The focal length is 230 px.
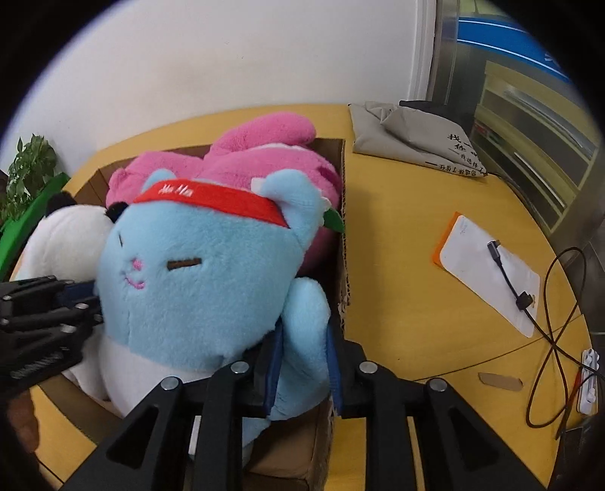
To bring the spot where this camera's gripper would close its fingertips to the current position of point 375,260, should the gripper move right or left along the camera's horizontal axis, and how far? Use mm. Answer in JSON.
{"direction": "right", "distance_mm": 79}

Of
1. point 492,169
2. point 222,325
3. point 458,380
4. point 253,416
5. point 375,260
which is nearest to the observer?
point 253,416

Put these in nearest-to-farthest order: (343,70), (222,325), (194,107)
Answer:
(222,325) → (343,70) → (194,107)

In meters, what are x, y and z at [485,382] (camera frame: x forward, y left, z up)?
(0.156, -0.182, -0.122)

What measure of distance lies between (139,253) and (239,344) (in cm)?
6.0

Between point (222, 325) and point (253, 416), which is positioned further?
point (222, 325)

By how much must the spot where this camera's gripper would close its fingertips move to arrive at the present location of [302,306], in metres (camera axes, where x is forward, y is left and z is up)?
(-0.029, 0.002, 0.017)

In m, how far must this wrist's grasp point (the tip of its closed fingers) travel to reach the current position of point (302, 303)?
0.034

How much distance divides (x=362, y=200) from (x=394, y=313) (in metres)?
0.172

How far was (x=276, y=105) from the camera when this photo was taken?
656 mm

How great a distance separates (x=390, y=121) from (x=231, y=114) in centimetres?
51.4

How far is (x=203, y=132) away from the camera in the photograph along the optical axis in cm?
53.5

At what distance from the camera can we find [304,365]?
10.0cm

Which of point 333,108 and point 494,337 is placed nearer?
point 494,337

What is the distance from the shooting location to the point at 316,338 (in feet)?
0.321

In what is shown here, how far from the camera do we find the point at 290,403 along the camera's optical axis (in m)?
0.106

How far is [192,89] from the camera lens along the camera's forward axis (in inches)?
22.54

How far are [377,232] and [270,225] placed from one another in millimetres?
210

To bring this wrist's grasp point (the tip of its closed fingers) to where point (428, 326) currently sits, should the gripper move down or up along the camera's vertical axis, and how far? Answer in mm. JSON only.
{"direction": "down", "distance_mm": 28}

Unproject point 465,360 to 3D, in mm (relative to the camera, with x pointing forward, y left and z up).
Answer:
(175, -161, -99)

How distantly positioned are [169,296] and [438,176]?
18.08 inches

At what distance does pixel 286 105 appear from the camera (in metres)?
0.649

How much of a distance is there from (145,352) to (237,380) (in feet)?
0.189

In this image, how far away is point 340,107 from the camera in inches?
24.91

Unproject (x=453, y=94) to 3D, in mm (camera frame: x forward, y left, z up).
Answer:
(526, -520, 578)

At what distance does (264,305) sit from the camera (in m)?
0.094

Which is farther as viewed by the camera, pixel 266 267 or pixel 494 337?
pixel 494 337
